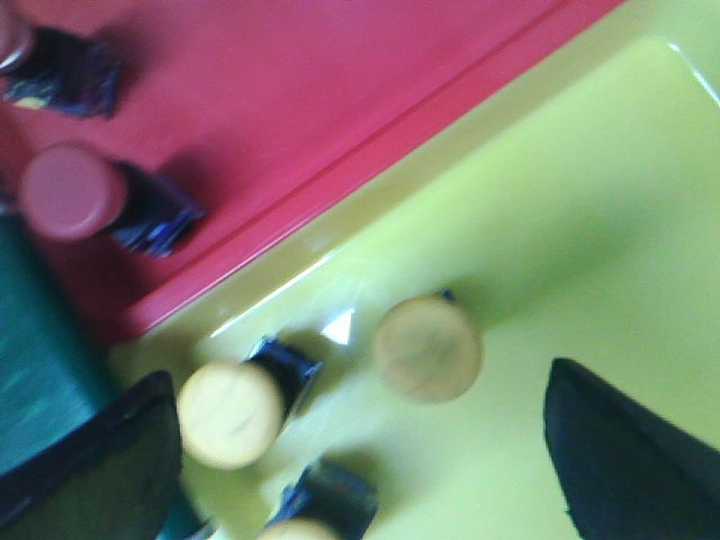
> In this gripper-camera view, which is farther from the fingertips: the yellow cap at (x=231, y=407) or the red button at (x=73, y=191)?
The red button.
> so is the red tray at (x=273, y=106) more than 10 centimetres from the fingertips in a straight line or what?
Yes.
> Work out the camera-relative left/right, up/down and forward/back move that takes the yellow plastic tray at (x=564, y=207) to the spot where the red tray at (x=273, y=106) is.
Left: 14.0 centimetres; up: 5.3 centimetres; forward: 1.9 centimetres.
